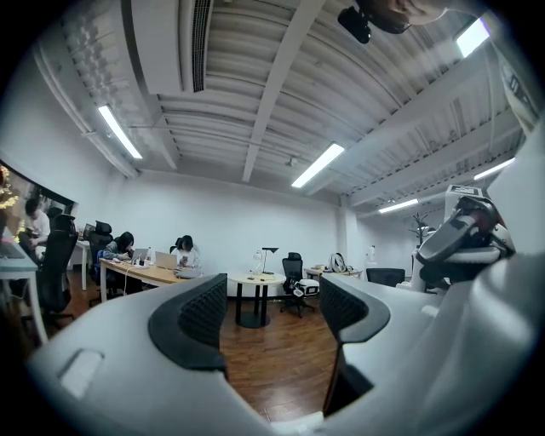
The camera's distance to the spot at pixel (261, 155) comes out to 2.34 m.
The actual distance between the spot at pixel (344, 271) and the spot at pixel (186, 128) is close to 3.87 m.
The camera sees the spot at pixel (310, 236) at a depth of 3.08 m.
The picture puts the spot at pixel (266, 320) at a depth of 1.60 m.
Between the spot at pixel (186, 128) and the spot at pixel (243, 211), the one lying at greater depth is the spot at pixel (243, 211).
Measured point to point, the spot at pixel (245, 240) and the spot at pixel (266, 320) are 1.51 m apart.
Seen from the camera, the spot at pixel (344, 271) lies at a depth of 2.24 m.
The camera depth at the spot at pixel (245, 240) is 2.57 m.
